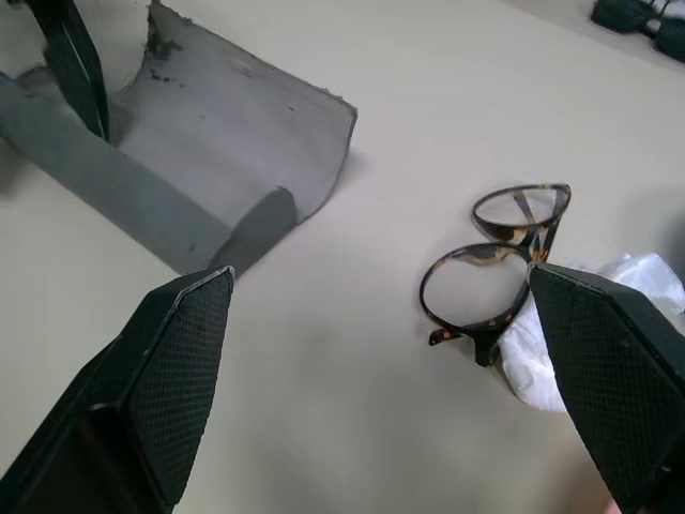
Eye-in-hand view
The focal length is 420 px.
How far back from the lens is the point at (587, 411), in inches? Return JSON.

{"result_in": 3.0}

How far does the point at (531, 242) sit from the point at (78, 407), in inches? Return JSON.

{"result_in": 8.4}

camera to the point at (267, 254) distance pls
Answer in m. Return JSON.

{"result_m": 0.199}

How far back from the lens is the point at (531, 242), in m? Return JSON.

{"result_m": 0.219}

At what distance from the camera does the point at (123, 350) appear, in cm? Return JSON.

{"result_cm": 6.2}

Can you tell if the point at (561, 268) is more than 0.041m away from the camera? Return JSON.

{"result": true}

